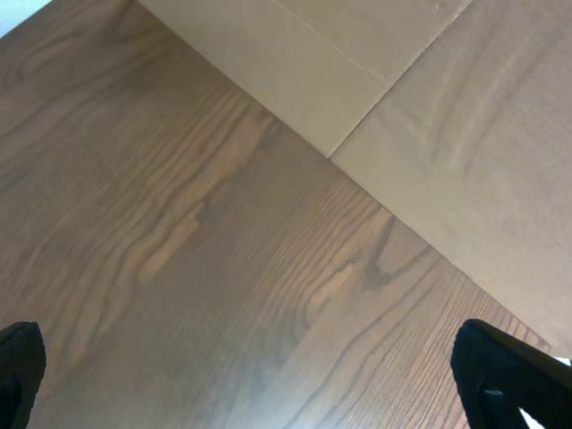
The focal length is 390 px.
For this image, determine the depth of the point at (482, 355).
=> Around 0.088 m
Looking at this photo, what's the depth of the cardboard sheet at (467, 131)?
=> Around 0.341 m
Estimate the distance from the camera to the point at (443, 113).
=> Around 0.342 m
camera-to-point at (296, 213) minus camera-to-point at (495, 210)?
=> Around 0.102 m
Estimate the true distance between the point at (495, 210) and the cardboard sheet at (467, 131).
=> Around 0.100 m
